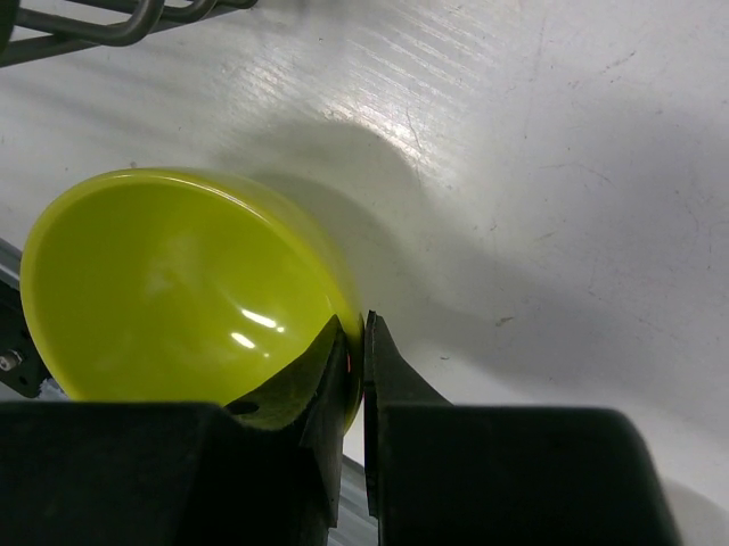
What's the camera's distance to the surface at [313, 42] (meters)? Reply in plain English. From the viewpoint of this photo, the surface at [313, 42] is 0.149m away.
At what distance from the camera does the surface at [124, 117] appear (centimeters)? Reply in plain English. The surface at [124, 117] sits 18.4cm from the camera.
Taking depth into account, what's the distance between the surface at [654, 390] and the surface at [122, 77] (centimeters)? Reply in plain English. Going straight from the surface at [654, 390] to the surface at [122, 77] covers 23.6cm.
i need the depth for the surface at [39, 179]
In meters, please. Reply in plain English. The surface at [39, 179] appears at a camera distance of 0.214m.
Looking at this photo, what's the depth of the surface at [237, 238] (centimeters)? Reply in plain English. From the viewpoint of this photo, the surface at [237, 238] is 16.7cm away.
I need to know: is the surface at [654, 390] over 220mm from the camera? no
